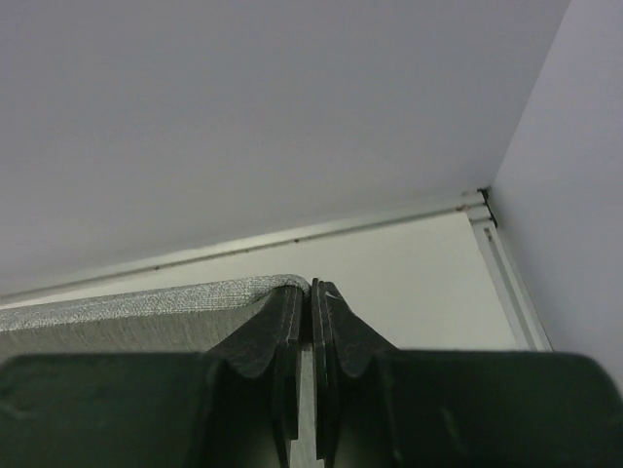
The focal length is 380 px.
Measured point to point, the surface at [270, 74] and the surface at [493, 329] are 0.448 metres apart.
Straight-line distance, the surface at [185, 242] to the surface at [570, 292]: 0.581 metres.
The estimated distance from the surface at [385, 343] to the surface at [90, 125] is 0.447 metres.
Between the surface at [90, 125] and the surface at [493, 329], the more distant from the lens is the surface at [493, 329].
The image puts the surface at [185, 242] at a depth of 0.673 metres.
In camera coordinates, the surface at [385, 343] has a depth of 0.082 metres.
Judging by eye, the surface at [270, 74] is 0.391 metres from the camera.
